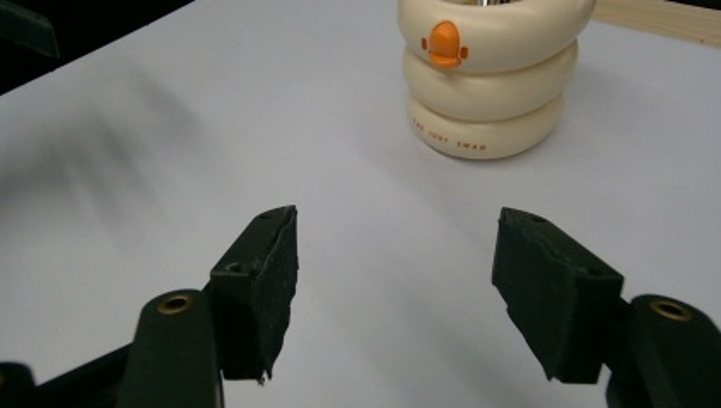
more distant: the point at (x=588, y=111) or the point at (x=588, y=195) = point at (x=588, y=111)
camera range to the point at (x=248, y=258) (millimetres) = 73
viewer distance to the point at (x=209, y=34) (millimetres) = 439
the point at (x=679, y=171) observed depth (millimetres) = 212
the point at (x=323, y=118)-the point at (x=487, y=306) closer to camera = point at (x=487, y=306)
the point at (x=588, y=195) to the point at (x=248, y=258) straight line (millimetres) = 209
